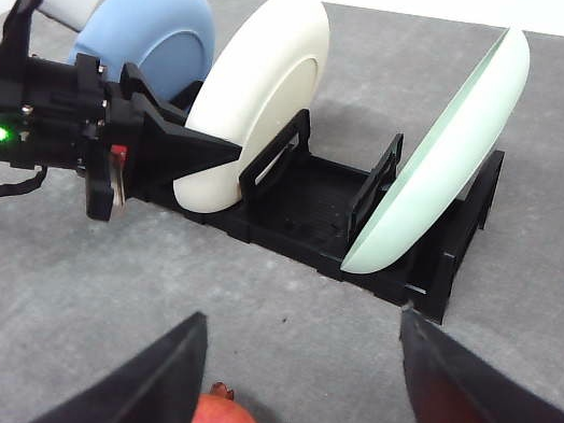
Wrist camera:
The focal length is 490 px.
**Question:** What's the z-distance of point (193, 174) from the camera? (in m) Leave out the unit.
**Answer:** 0.350

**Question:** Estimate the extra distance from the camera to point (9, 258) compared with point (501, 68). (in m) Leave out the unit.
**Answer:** 0.199

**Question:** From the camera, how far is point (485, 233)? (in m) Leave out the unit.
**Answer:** 0.415

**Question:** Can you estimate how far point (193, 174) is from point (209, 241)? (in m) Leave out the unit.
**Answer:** 0.109

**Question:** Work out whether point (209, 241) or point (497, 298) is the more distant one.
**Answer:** point (209, 241)

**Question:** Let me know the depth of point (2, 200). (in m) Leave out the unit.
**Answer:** 0.513

